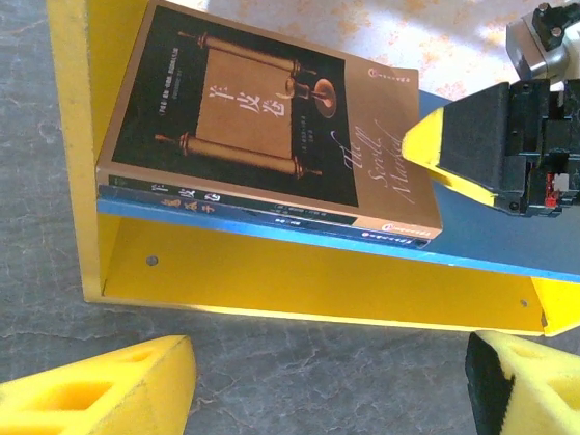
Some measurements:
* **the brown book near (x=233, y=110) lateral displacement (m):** left 0.062
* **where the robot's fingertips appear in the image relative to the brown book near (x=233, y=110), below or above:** below
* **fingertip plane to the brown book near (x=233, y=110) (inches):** 7.2
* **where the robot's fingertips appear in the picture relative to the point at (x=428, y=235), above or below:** below
